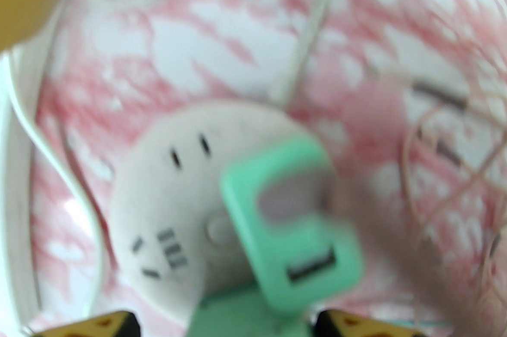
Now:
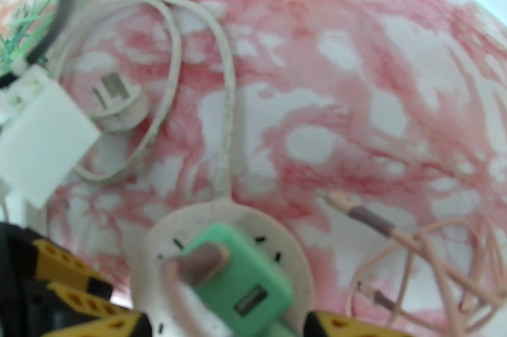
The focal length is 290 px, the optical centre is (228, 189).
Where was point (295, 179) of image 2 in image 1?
[364, 7]
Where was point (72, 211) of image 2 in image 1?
[90, 17]
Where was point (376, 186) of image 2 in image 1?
[435, 40]
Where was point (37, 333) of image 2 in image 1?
on the gripper
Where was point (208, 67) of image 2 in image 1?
out of view
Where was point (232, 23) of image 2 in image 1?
out of view
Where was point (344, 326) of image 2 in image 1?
on the gripper
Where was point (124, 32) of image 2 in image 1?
out of view
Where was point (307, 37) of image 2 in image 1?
out of view
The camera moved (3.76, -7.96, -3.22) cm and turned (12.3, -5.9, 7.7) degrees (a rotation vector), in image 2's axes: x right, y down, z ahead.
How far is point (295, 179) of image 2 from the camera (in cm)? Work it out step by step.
Same point in image 1: (364, 7)
Lens distortion: too large to triangulate
Estimated depth ~ 16.5 cm
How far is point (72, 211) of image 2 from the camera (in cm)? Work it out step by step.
Same point in image 1: (90, 17)
Lens distortion: too large to triangulate
Estimated depth ~ 19.6 cm
